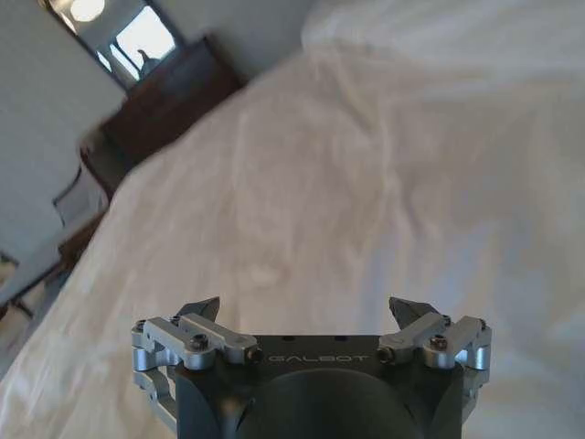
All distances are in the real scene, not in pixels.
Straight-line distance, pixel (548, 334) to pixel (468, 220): 4 inches.
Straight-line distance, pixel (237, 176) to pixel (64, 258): 58 inches.
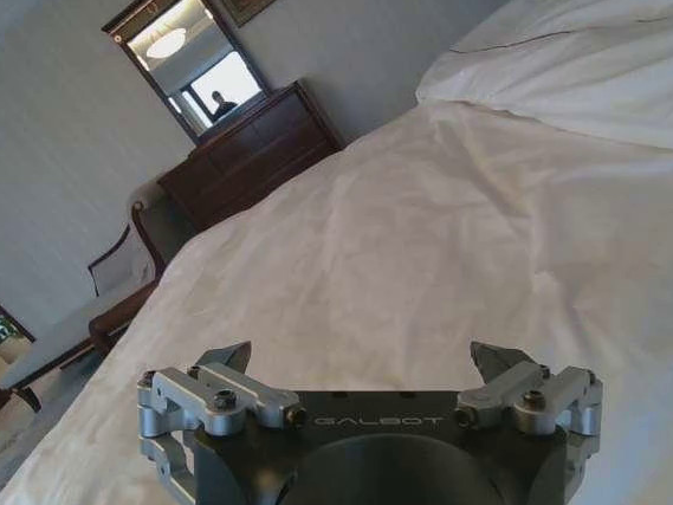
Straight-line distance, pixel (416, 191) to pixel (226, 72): 116 inches.
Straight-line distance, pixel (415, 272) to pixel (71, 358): 140 inches.
